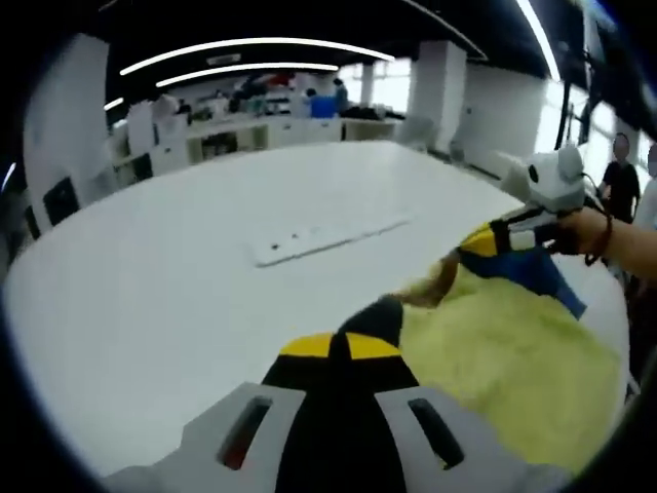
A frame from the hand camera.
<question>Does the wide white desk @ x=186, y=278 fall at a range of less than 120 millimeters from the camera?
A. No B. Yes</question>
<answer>A</answer>
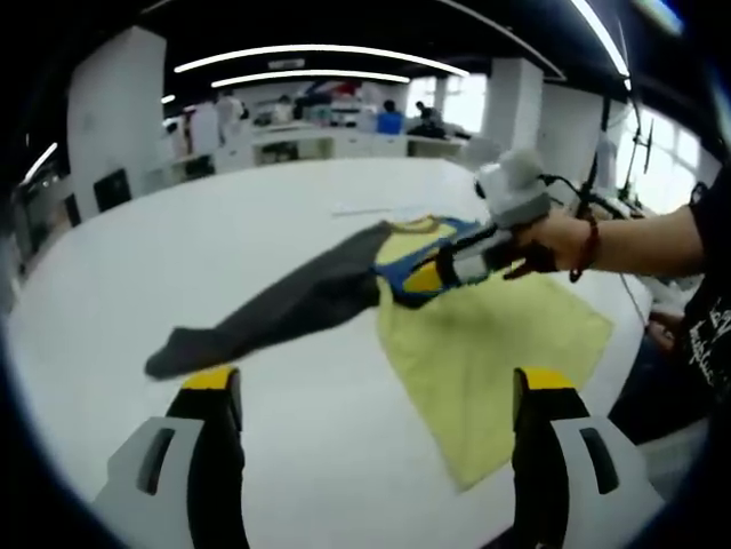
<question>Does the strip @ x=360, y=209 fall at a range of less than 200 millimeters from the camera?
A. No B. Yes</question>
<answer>A</answer>
